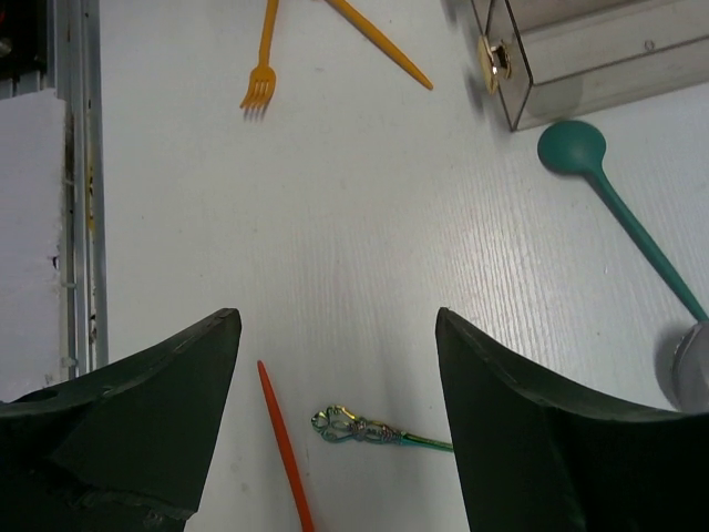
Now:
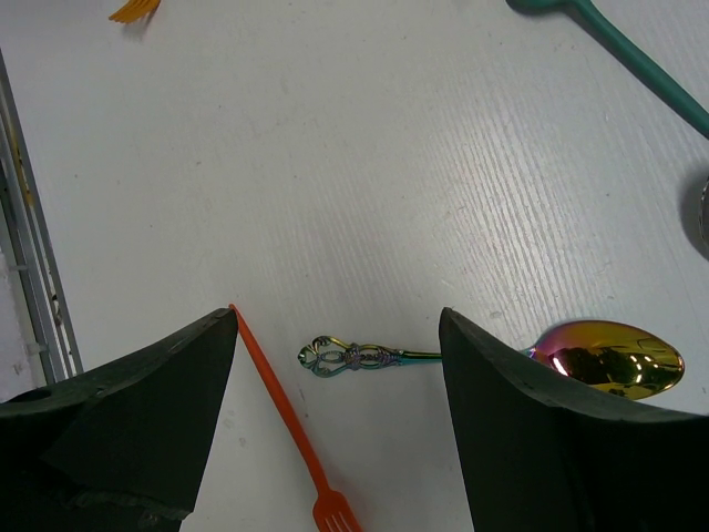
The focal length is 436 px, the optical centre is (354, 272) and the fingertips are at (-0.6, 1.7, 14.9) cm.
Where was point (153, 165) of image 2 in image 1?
[214, 223]
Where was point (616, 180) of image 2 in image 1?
[607, 322]
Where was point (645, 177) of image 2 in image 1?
[630, 325]
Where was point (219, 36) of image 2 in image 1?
[296, 129]
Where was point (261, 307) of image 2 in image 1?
[287, 370]
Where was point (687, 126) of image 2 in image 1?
[668, 291]
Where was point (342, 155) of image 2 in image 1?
[382, 252]
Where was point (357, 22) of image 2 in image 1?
[414, 145]
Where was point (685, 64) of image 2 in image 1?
[672, 242]
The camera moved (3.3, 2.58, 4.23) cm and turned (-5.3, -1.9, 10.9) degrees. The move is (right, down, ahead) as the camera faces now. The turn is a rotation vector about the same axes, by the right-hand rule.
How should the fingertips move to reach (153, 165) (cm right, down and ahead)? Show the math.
Same point in image 1: (214, 223)
Lens distortion: small
With the camera's turn undone = (214, 223) rotated by (5.3, 1.9, -10.9) degrees = (218, 209)
Parallax in x = 218 - 153 = 65 px
Pixels from centre = 218 - 354 = -136 px
Depth = (focal length * move right - pixels from centre * move ahead) / parallax = (436 * 3.3 - (-136) * 4.23) / 65 = (1438.8 - (-575.28)) / 65 = 2014.08 / 65 = 31.0 cm
Right of the camera: about -14.5 cm
Down from the camera: about -7.7 cm
Offset = (right, down, depth) - fingertips = (-14.5, -7.7, 31.0) - (-0.6, 1.7, 14.9) = (-13.9, -9.4, 16.1) cm
Between the fingers? no
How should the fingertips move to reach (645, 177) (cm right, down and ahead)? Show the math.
Same point in image 1: (630, 325)
Lens distortion: small
With the camera's turn undone = (630, 325) rotated by (5.3, 1.9, -10.9) degrees = (652, 230)
Parallax in y = 230 - 177 = 53 px
Pixels from centre = 230 - 272 = -42 px
Depth = (focal length * move down - pixels from centre * move ahead) / parallax = (436 * 2.58 - (-42) * 4.23) / 53 = (1124.88 - (-177.66)) / 53 = 1302.54 / 53 = 24.6 cm
Right of the camera: about 16.7 cm
Down from the camera: about -5.4 cm
Offset = (right, down, depth) - fingertips = (16.7, -5.4, 24.6) - (-0.6, 1.7, 14.9) = (17.3, -7.1, 9.7) cm
Between the fingers? no
